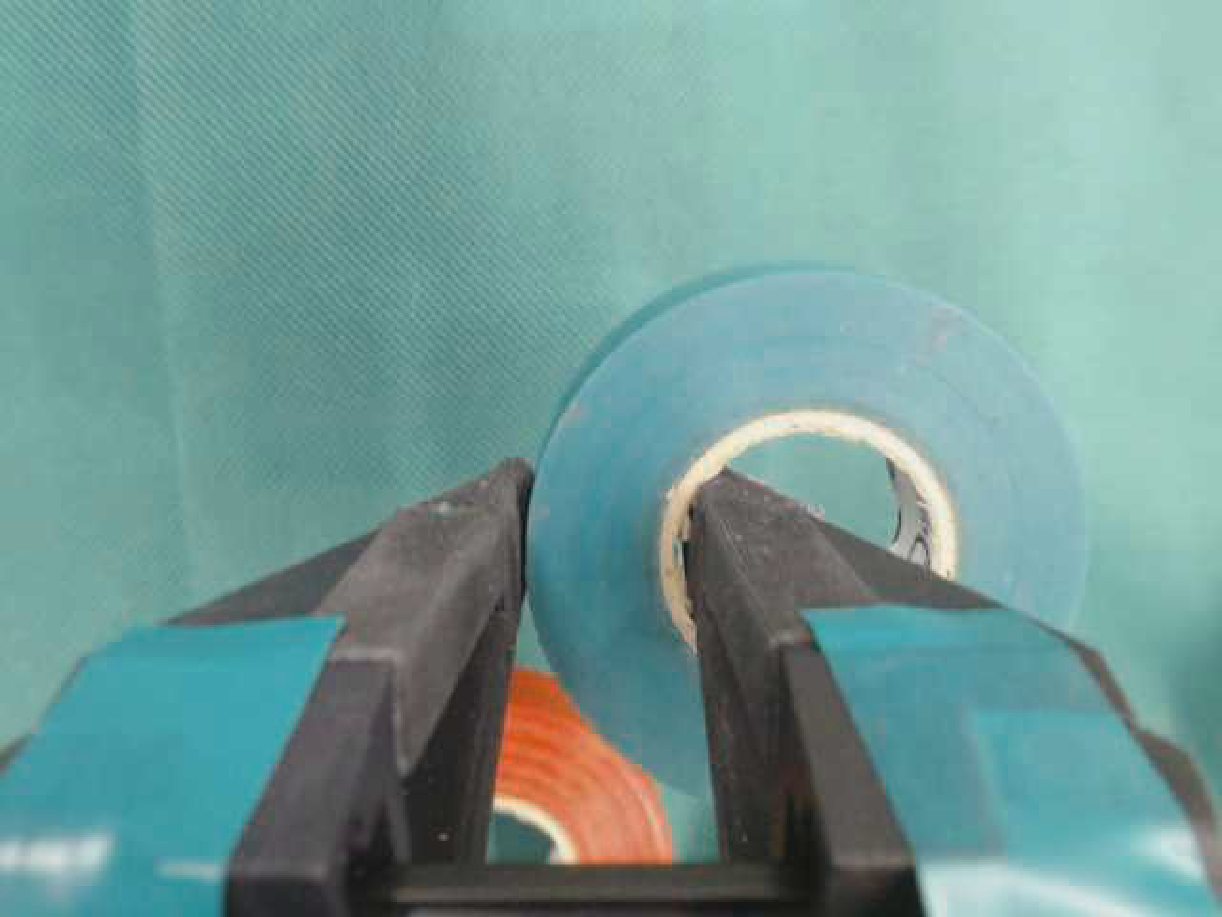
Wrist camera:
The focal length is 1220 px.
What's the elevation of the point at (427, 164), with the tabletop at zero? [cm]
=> 0.0cm
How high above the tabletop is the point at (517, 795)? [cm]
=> 1.9cm
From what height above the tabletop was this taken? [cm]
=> 22.5cm
